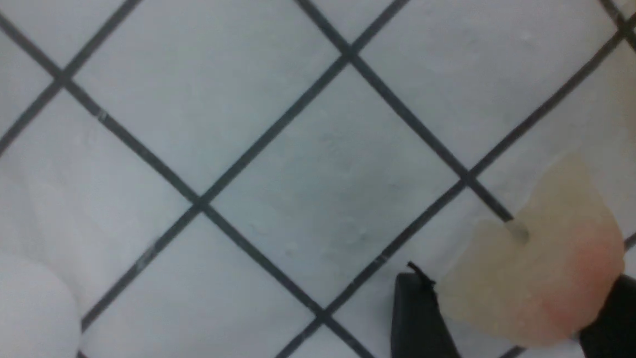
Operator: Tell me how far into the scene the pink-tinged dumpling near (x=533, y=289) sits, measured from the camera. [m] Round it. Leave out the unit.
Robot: 0.12
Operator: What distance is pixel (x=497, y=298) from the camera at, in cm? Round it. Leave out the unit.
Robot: 13
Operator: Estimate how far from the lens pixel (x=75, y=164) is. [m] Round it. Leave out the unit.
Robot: 0.12
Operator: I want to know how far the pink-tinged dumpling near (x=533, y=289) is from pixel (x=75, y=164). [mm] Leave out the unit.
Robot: 116
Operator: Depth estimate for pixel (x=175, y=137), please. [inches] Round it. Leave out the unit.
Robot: 5
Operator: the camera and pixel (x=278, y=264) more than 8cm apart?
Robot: Yes.
